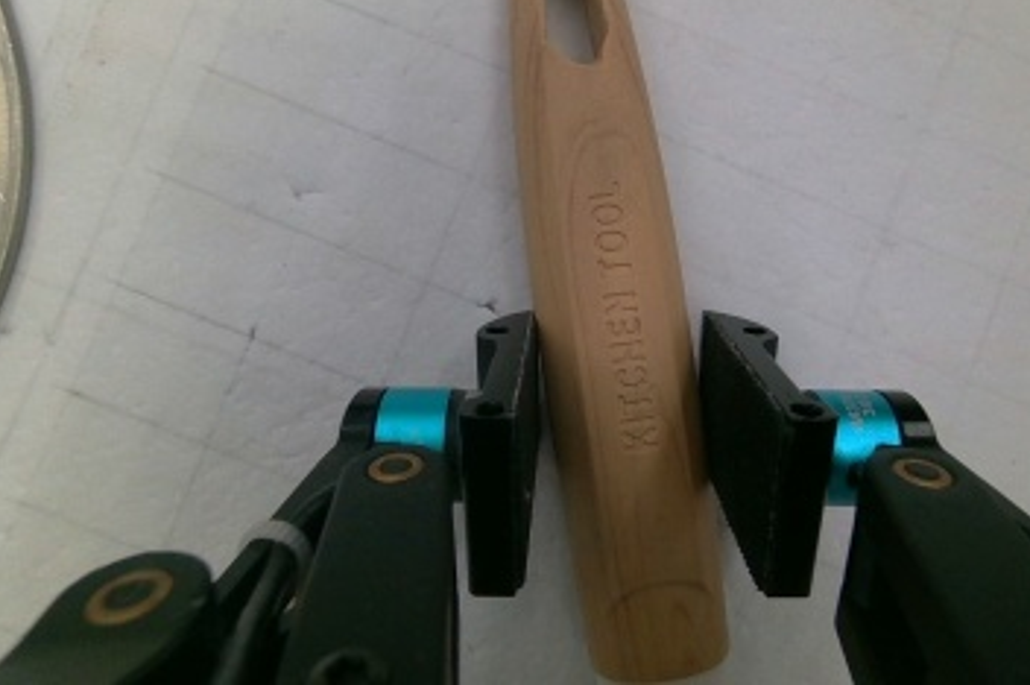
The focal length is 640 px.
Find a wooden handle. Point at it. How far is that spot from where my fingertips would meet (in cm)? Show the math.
Where the fingertips would meet: pixel (616, 369), depth ≈ 11.2 cm
Wooden handle: pixel (604, 259), depth ≈ 8.3 cm
Forward = object depth − fingertip depth = 8.3 − 11.2 = -2.9 cm
Right of the fingertips ≈ -0.4 cm
Down from the fingertips ≈ -1.6 cm
Total distance = √(forward² + right² + down²) = √((-2.9)² + (-0.4)² + (-1.6)²) = 3.3 cm
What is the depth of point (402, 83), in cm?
10.7
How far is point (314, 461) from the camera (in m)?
0.102
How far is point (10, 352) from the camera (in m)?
0.100
